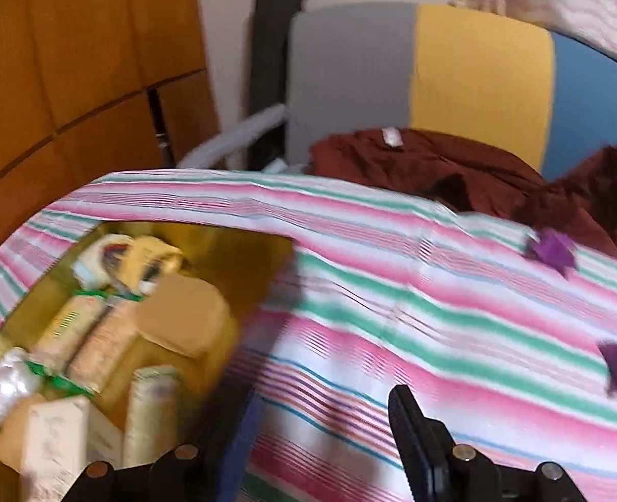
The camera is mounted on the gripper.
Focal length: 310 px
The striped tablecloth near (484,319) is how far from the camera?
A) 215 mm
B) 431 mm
A) 215 mm
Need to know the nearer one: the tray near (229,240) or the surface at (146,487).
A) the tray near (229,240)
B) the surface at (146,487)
B) the surface at (146,487)
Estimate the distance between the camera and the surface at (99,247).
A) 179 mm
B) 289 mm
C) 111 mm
B) 289 mm
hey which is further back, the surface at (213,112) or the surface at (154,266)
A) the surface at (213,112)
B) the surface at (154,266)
A) the surface at (213,112)
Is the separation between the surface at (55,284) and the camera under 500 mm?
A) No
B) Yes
B) Yes
